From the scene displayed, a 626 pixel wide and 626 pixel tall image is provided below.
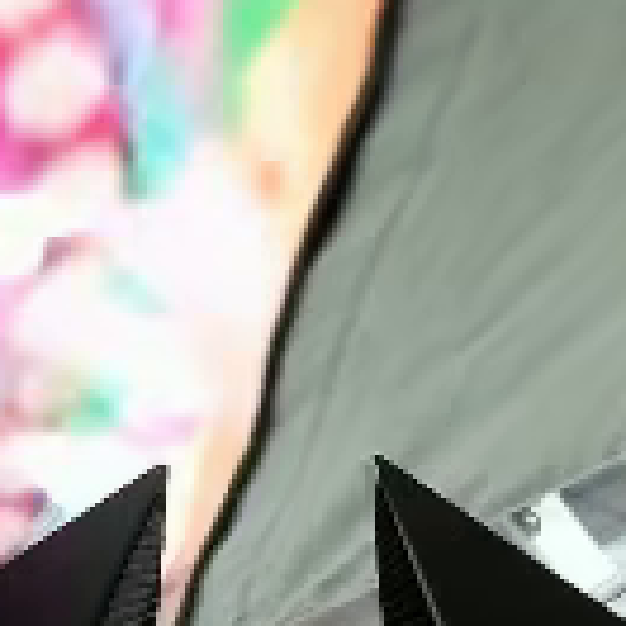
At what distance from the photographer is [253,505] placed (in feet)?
0.916

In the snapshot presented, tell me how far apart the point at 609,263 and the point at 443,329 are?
59 mm

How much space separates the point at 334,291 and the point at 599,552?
0.826 feet

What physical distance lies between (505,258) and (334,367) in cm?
4.9

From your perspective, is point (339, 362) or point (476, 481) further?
point (476, 481)

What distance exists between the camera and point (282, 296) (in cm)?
22.1

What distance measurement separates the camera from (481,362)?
0.985 feet

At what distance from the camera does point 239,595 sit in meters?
0.314

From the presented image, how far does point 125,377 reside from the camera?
0.208 m

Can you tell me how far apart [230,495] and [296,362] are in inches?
1.74

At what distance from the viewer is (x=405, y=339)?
0.265 metres

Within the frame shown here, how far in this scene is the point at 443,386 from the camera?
29.6 cm

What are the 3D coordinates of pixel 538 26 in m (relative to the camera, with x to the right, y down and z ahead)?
(0.041, -0.052, 0.210)

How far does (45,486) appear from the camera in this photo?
0.218 meters

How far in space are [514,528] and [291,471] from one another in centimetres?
16.5

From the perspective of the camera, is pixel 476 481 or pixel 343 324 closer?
pixel 343 324

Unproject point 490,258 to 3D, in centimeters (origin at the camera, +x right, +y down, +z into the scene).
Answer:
(4.0, -1.2, 26.2)

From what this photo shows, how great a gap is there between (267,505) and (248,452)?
0.030 m

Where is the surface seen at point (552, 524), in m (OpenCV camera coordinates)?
(0.089, 0.079, 0.429)

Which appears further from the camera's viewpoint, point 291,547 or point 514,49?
point 291,547

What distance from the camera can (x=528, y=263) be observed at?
0.905 ft
